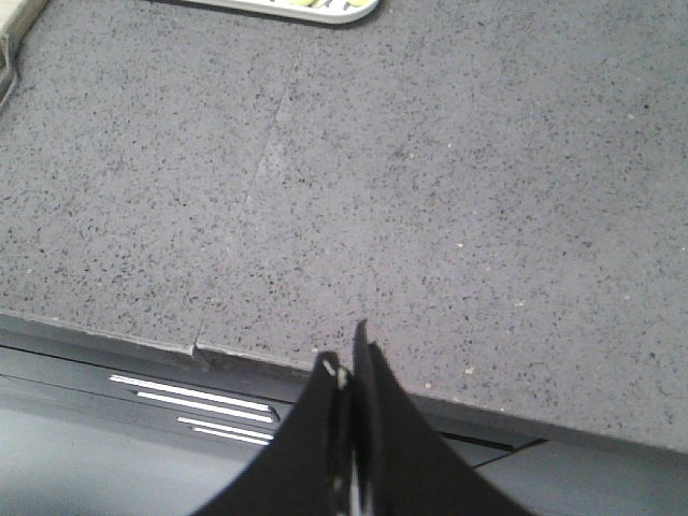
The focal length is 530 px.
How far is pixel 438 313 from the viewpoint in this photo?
0.930 feet

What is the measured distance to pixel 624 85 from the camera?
360 mm

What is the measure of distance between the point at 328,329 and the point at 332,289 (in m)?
0.023

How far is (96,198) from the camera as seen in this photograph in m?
0.315

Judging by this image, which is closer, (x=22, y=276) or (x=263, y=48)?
(x=22, y=276)

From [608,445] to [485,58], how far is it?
255mm

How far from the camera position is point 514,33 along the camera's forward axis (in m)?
0.383

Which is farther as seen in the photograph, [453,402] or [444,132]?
[444,132]

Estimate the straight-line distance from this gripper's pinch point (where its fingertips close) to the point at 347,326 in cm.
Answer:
16.4

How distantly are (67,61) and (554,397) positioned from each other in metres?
0.369

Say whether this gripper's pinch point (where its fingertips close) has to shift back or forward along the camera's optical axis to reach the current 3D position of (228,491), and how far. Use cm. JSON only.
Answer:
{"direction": "back", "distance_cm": 5.0}

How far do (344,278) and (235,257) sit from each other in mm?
62

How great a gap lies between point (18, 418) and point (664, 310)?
4.089ft

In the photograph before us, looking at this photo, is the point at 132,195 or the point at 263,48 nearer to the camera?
the point at 132,195

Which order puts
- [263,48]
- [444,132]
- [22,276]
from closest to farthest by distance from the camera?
[22,276] < [444,132] < [263,48]

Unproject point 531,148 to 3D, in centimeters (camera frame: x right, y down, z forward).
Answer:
(12.0, -6.1, 33.5)

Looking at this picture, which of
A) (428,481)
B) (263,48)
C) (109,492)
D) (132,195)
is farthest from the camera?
(109,492)

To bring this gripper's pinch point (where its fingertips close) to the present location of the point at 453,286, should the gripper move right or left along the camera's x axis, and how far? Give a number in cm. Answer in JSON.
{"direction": "right", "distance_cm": 5.9}

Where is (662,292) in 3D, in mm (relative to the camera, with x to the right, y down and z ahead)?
(174, 26, 289)

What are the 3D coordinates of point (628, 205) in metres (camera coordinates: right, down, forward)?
(0.170, -0.023, 0.315)

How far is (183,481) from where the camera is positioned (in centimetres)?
107.1

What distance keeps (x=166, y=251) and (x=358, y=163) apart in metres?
0.125

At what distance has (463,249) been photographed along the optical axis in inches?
11.86

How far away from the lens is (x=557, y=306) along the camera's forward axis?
28.6cm

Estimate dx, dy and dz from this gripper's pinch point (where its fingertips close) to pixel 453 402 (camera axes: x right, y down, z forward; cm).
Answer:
(5.3, 4.6, 14.6)

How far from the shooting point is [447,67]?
367 millimetres

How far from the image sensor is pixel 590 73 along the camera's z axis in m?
0.365
